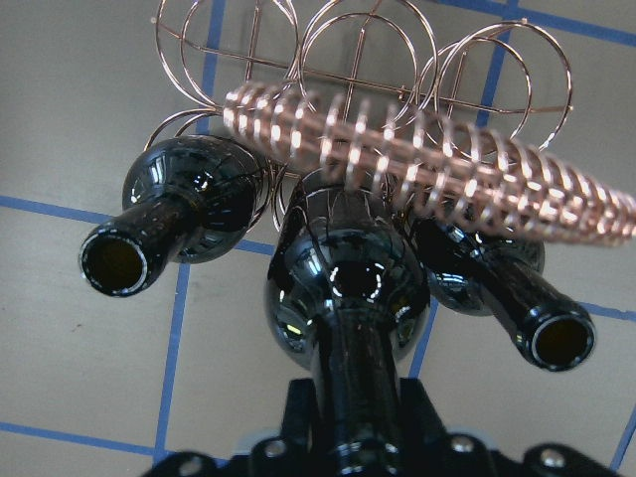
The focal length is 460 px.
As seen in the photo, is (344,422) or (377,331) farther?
(377,331)

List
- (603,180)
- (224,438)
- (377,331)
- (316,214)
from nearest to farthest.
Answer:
(377,331) → (316,214) → (603,180) → (224,438)

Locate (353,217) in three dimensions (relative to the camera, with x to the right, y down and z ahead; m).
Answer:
(0.013, -0.008, 0.201)

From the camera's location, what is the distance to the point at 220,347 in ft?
1.48

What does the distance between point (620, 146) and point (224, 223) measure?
1.193 feet

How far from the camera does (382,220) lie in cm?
20.7

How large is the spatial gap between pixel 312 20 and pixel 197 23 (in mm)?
95

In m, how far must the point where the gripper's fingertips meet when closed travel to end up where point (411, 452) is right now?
0.04

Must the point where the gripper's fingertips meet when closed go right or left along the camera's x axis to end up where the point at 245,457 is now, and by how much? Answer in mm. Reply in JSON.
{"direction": "left", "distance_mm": 30}

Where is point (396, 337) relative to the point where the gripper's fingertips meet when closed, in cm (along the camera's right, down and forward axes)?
(1.6, -2.2, 1.1)

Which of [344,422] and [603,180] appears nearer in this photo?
[344,422]

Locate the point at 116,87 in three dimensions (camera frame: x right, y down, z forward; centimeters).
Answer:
(-17.6, -12.6, 39.0)

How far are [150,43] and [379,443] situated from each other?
378mm

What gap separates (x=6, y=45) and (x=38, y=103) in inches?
2.04

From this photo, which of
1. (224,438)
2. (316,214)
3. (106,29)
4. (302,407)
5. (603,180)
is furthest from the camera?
(224,438)

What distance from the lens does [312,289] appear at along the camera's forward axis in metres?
0.18

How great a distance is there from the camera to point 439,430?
12.1cm

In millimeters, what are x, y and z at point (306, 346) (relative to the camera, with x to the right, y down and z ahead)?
(-7, 42, 173)

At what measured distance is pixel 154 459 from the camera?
48.1cm

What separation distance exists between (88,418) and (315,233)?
16.21 inches

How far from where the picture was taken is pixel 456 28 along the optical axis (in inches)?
15.08

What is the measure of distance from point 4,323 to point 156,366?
0.15 m

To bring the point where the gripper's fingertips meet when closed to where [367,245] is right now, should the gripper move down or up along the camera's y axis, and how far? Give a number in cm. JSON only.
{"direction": "up", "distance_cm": 5.6}

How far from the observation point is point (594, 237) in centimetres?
20.7

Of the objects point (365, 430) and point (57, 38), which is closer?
point (365, 430)

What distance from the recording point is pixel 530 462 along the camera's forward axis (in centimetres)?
10.5

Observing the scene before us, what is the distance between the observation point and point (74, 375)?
45.7cm
